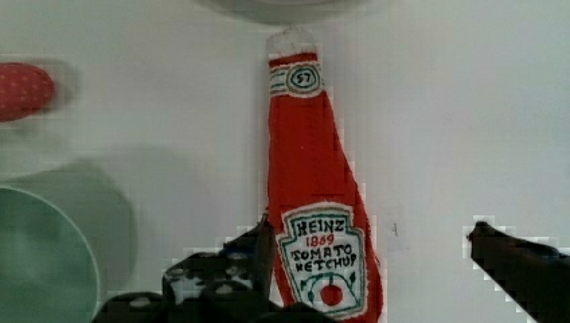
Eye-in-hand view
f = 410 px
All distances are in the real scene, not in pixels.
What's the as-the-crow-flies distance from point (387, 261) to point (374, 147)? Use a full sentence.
The segment joining point (387, 261) and point (374, 147) has a length of 0.083 m.
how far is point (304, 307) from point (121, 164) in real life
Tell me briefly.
The distance separating point (121, 164) and point (304, 307) is roughly 0.253 m.
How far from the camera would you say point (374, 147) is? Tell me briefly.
Looking through the camera, point (374, 147) is about 0.302 m away.
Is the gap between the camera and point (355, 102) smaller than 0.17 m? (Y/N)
N
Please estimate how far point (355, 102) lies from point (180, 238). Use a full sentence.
Taking depth into account, point (355, 102) and point (180, 238) are 0.160 m apart.
